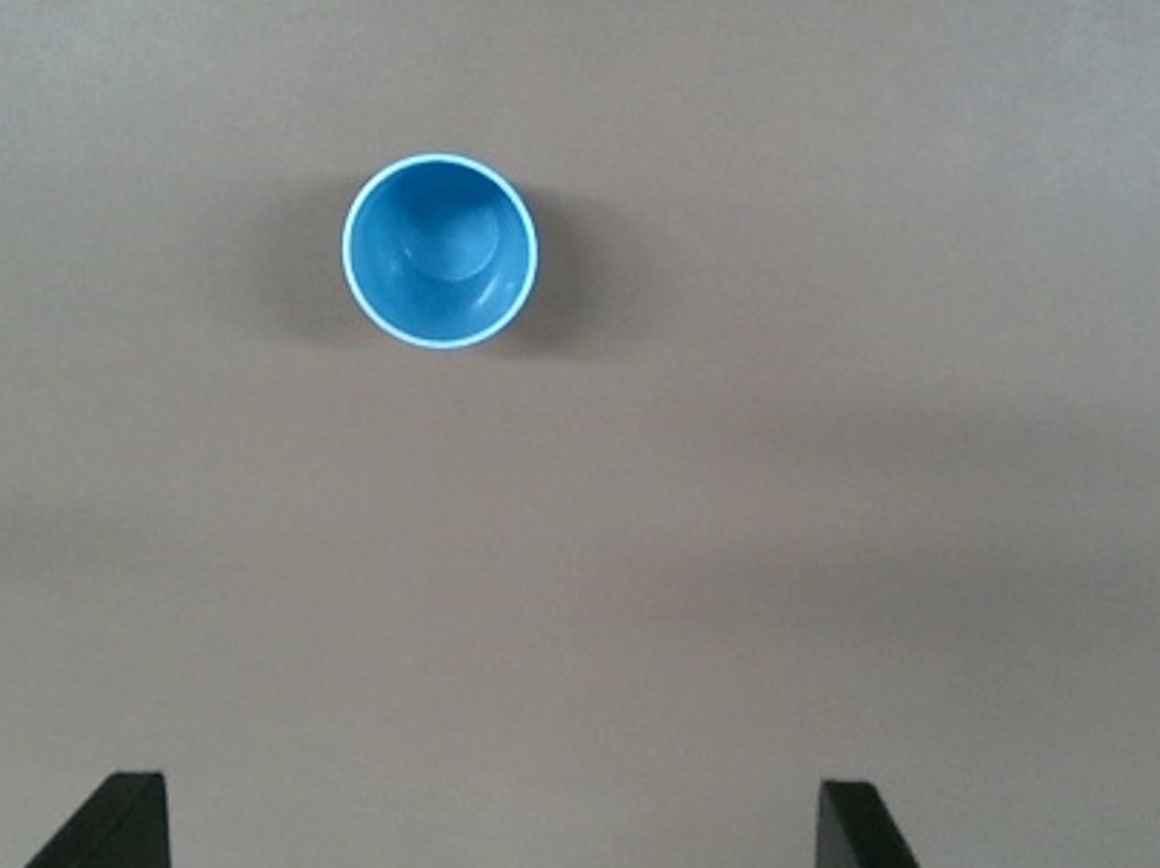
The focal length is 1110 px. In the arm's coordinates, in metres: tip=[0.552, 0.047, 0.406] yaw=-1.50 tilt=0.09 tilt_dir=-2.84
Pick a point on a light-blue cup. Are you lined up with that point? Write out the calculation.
Light-blue cup: at (438, 241)
Going straight down, the gripper lands at: (528, 357)
Gap right in the picture ≈ -0.043 m
Gap up in the picture ≈ 0.059 m
Picture right, in the arm's axes = (cos(yaw), sin(yaw)) = (cos(-1.50), sin(-1.50)) = (0.071, -0.997)
Picture up, in the arm's axes = (-sin(yaw), cos(yaw)) = (0.997, 0.071)
Move = gap right × picture right + gap up × picture up = -0.043 × (0.071, -0.997) + 0.059 × (0.997, 0.071) = (0.056, 0.047) m
New position = tip + move = (0.552, 0.047) + (0.056, 0.047) = (0.608, 0.094) m
Distance to move = √(0.056² + 0.047²) = 0.073 m
Lined up (within 0.02 m)? 0.073 ≥ 0.02, so no
